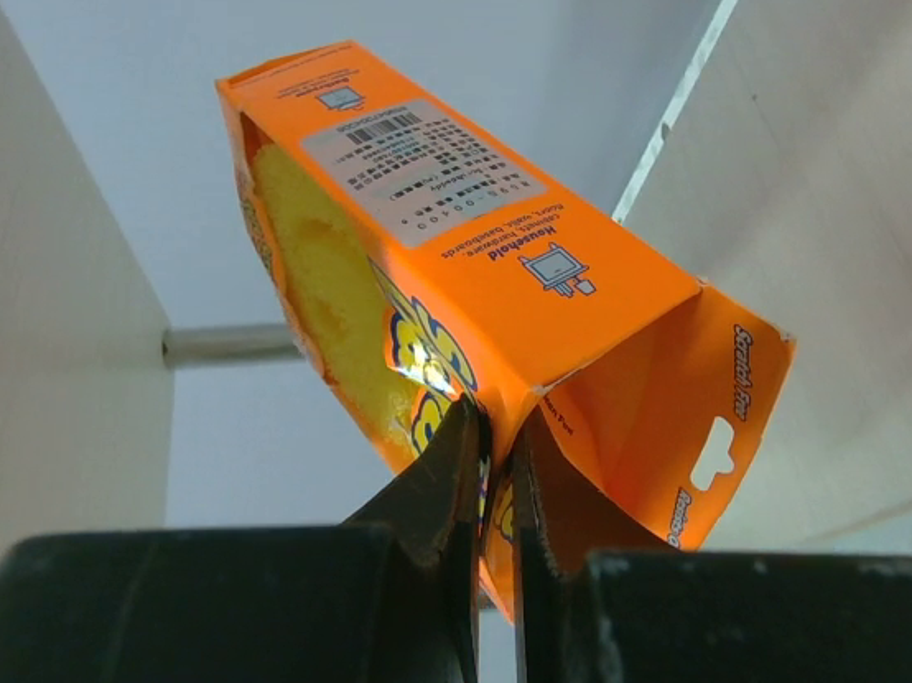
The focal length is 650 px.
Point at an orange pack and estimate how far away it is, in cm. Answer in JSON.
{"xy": [442, 274], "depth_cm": 12.3}
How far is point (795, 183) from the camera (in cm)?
23.3
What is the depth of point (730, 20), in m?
0.265
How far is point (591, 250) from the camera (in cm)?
12.9
